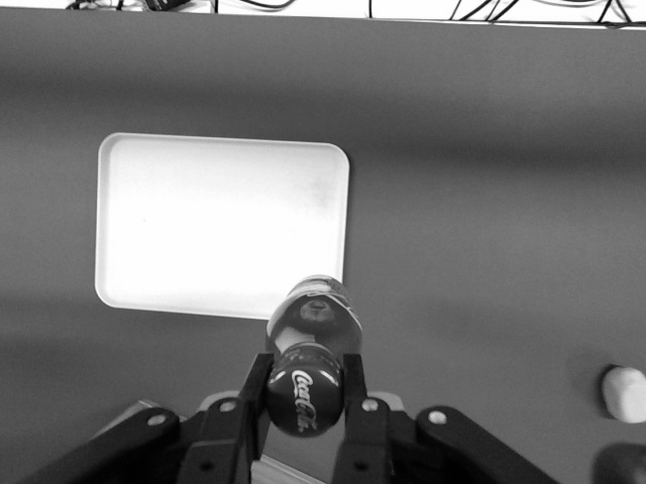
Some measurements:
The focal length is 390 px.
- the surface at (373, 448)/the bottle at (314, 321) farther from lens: the bottle at (314, 321)
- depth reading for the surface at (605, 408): 576 millimetres
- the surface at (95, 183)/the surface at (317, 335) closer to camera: the surface at (317, 335)
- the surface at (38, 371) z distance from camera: 612 millimetres
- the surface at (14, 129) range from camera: 593 millimetres
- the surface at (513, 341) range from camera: 576 millimetres
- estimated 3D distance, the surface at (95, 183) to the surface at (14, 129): 150 millimetres
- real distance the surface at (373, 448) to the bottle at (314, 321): 92 millimetres
